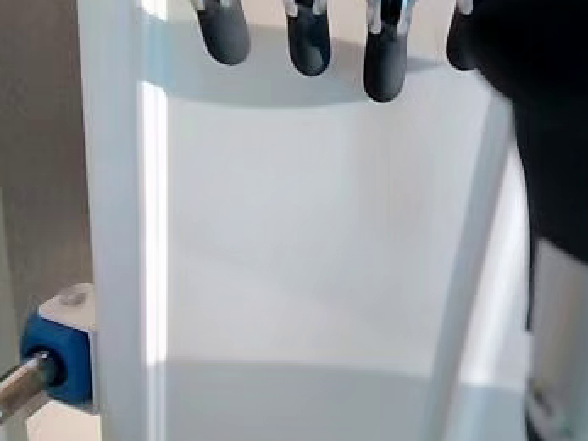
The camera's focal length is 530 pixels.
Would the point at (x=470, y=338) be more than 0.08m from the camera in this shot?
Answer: yes
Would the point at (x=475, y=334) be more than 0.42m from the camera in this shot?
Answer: no
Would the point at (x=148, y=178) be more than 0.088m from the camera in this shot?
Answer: yes
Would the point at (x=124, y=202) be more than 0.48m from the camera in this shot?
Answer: no
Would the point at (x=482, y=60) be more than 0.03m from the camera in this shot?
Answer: yes
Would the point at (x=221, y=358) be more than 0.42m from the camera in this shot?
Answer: no
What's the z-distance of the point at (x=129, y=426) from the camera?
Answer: about 0.262m
